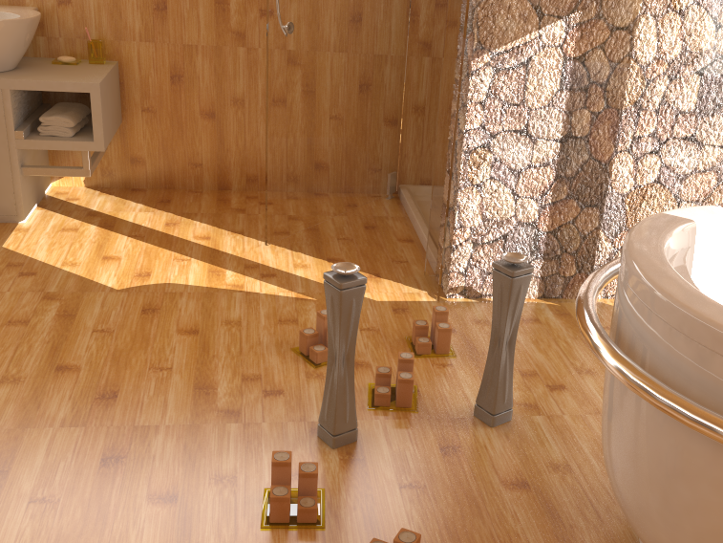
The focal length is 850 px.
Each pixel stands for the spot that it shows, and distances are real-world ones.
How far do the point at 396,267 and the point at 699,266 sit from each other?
61.6 inches

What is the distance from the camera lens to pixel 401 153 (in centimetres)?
407

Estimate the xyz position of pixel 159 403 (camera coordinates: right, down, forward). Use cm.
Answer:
(-54, 36, 230)

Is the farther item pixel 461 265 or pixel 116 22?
pixel 116 22

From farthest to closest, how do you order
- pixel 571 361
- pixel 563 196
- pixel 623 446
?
1. pixel 563 196
2. pixel 571 361
3. pixel 623 446

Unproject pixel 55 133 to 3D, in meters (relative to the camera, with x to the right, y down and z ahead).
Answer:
(-1.20, -0.54, 3.43)

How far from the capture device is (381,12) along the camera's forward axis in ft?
11.8

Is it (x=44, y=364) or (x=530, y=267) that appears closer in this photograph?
(x=530, y=267)

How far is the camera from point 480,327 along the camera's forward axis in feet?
9.29

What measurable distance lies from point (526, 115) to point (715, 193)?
777 mm

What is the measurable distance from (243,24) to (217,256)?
1.13 m

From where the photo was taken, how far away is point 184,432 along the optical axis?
85.7 inches

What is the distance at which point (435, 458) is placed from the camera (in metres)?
2.12

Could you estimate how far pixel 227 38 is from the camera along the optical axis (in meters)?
3.78

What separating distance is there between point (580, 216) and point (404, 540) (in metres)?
1.62

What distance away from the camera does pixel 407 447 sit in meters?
2.16

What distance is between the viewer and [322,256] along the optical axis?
334cm

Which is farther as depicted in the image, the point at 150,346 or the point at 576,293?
the point at 576,293

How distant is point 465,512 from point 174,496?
0.67 m

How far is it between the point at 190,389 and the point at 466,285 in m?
1.08

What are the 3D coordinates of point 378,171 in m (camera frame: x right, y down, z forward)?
(0.08, -0.46, 3.92)

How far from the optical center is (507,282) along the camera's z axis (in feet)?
6.93

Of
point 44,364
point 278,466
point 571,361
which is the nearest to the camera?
point 278,466
